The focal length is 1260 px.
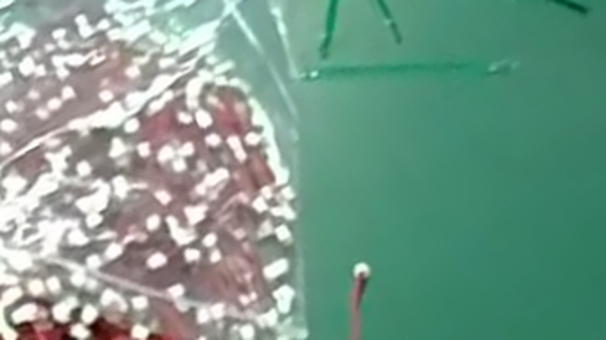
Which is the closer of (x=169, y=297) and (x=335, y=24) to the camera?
(x=169, y=297)

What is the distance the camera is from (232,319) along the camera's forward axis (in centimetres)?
39.6

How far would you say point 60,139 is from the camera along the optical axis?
16.70 inches

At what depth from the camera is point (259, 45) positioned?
0.480 m

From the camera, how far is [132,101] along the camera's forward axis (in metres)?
0.434

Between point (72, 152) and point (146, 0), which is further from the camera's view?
point (146, 0)

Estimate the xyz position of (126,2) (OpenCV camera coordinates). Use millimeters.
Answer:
(-68, -65, 485)

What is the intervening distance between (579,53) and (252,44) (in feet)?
0.423

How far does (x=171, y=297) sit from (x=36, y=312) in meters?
0.043

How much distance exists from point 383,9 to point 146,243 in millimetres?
154

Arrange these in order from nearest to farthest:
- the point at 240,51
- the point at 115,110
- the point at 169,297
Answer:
1. the point at 169,297
2. the point at 115,110
3. the point at 240,51

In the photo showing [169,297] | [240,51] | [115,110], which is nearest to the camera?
[169,297]

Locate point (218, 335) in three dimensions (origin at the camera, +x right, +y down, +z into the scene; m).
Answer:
(-0.026, 0.052, 0.395)

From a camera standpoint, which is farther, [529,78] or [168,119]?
[529,78]

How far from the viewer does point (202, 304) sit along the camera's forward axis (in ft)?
1.298

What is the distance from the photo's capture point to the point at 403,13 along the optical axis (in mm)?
498

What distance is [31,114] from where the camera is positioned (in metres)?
0.432

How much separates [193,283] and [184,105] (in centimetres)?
7.1

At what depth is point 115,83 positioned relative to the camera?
44.0cm

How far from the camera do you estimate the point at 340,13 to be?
498mm

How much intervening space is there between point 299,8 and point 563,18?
10.6 cm

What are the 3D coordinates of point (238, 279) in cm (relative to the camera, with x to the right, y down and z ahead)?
(-2.1, 3.5, 40.9)

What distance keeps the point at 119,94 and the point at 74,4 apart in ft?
0.218
